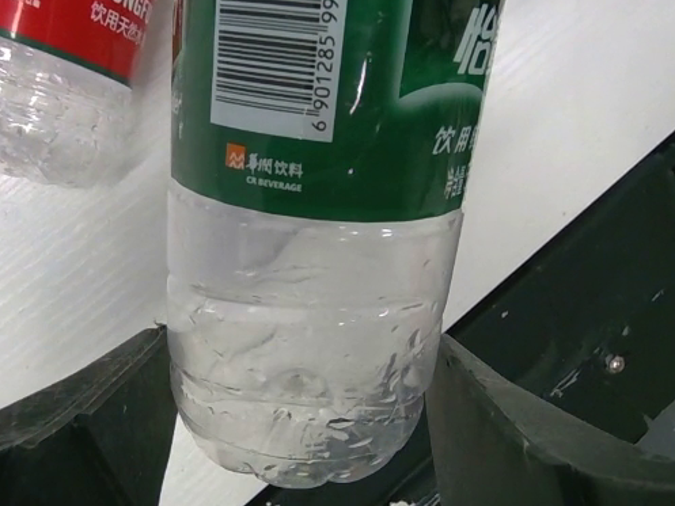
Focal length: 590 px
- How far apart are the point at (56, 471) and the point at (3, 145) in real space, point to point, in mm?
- 114 mm
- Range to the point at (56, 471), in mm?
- 78 mm
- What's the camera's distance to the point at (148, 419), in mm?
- 118 mm
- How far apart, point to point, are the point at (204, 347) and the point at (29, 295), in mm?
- 141 mm
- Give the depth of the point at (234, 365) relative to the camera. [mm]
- 113 mm
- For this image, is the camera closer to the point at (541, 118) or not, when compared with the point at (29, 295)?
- nope
